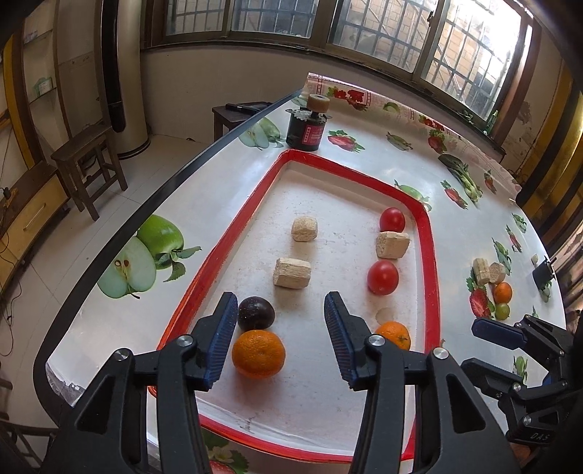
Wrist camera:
Of the spot at pixel (111,243) and the spot at pixel (139,317), the one sitting further away is the spot at pixel (111,243).
Measured from the camera, the spot at pixel (431,344) sits behind the spot at pixel (351,327) by 0.071 m.
The camera depth at the spot at pixel (378,133) is 0.493 m.
In this photo, of the spot at pixel (277,231) and the spot at pixel (228,340), the one closer to the camera is the spot at pixel (228,340).
The spot at pixel (228,340) and the spot at pixel (431,344) are 0.178 m apart.
